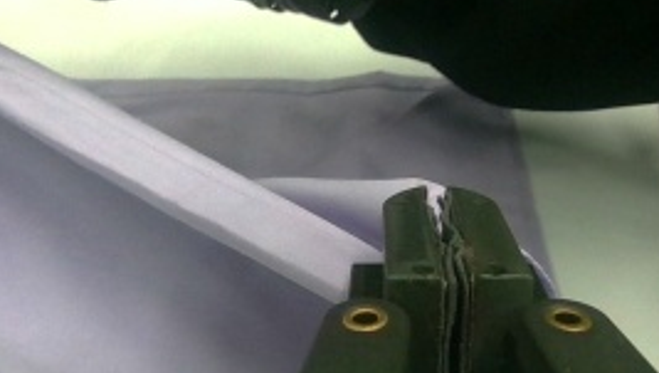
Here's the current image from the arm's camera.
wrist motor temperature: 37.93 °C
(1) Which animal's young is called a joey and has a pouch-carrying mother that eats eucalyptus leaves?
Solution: The koala
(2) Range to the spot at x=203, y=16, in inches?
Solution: The spot at x=203, y=16 has a depth from the camera of 14.9 inches.
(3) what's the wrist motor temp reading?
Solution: 37.93 °C
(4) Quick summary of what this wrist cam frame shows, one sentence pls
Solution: A dark two-jaw gripper is closed on pale purple-grey fabric, with more grey fabric on a light surface behind it and a black object at the top right.
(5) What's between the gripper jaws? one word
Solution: Fabric
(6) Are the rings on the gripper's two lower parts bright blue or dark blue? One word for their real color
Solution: Gold
